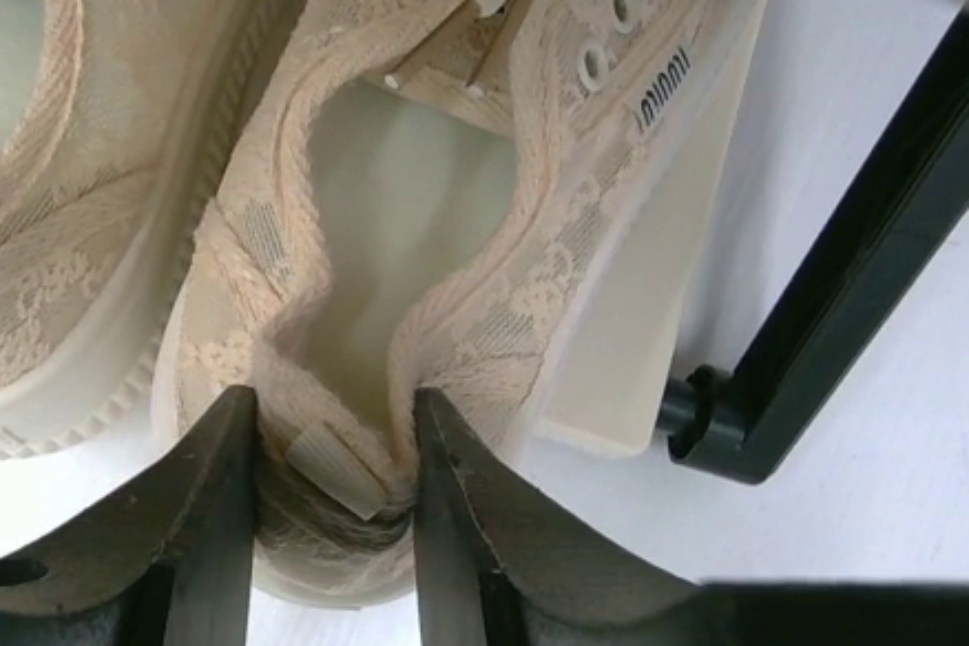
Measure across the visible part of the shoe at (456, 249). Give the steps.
Actual size ≈ 6.6 cm
Endpoints: (234, 151), (584, 306)
Apparent size = √((584 − 234)² + (306 − 151)²) = 383 px
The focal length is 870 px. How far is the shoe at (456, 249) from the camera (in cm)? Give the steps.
Distance from the camera = focal length × actual size ÷ apparent size = 870 × 6.6 ÷ 383 = 15.0 cm
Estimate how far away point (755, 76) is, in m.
0.24
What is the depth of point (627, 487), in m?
0.23
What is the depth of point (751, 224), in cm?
23.7
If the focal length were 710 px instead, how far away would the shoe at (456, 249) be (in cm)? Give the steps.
Distance from the camera = focal length × actual size ÷ apparent size = 710 × 6.6 ÷ 383 = 12.2 cm
